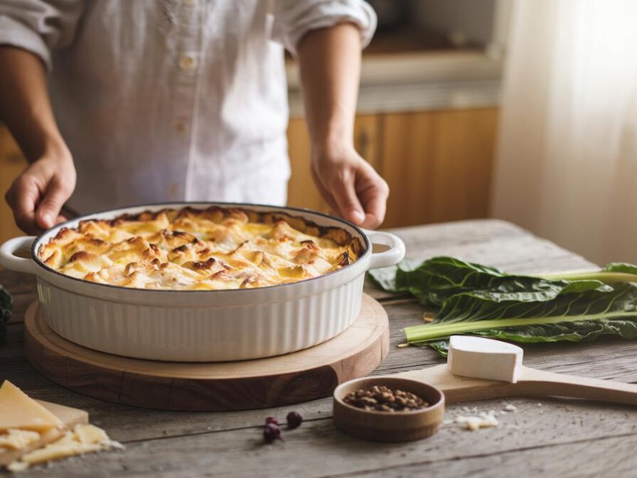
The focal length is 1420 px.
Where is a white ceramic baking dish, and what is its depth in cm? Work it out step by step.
Pixel: (202, 308)
Endpoints: (42, 305), (403, 254)
Span in the image = sqrt((403 - 42)^2 + (305 - 254)^2) = 365 px
Real span ≈ 30.2 cm
Distance = focal length * real span / span in the image = 1420 * 30.2 / 365 = 117.5 cm
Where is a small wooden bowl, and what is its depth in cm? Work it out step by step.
Pixel: (389, 418)
Endpoints: (333, 410), (444, 413)
Span in the image = sqrt((444 - 333)^2 + (413 - 410)^2) = 111 px
Real span ≈ 8.6 cm
Distance = focal length * real span / span in the image = 1420 * 8.6 / 111 = 110.0 cm
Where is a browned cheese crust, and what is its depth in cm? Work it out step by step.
Pixel: (198, 250)
Endpoints: (37, 252), (361, 247)
Span in the image = sqrt((361 - 37)^2 + (252 - 247)^2) = 324 px
Real span ≈ 29.9 cm
Distance = focal length * real span / span in the image = 1420 * 29.9 / 324 = 131.0 cm
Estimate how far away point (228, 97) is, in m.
1.635
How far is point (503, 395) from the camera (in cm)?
117.7
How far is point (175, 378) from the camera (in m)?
1.152
